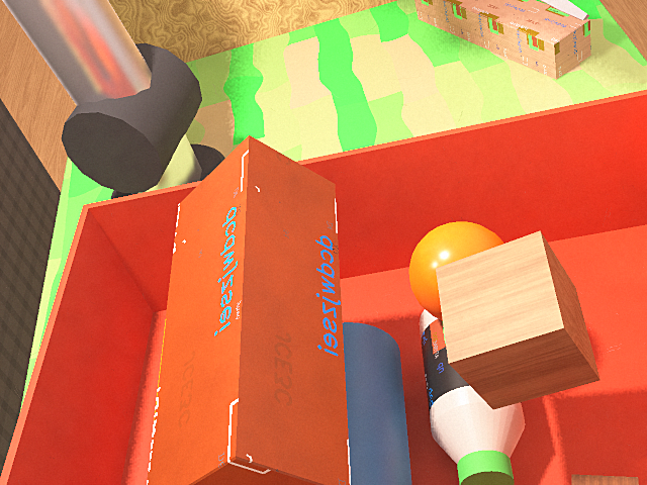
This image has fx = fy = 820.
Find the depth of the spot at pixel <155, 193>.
About 57.1 cm.
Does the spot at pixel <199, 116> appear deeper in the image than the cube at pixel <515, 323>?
Yes.
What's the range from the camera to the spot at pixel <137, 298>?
About 63.5 cm.
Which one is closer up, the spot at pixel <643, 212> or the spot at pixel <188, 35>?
The spot at pixel <643, 212>.
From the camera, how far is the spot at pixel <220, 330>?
About 39.6 cm.
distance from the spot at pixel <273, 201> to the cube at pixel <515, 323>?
About 14.6 cm.
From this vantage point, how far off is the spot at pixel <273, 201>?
About 44.9 cm.
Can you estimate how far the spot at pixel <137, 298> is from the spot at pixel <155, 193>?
About 10.4 cm.
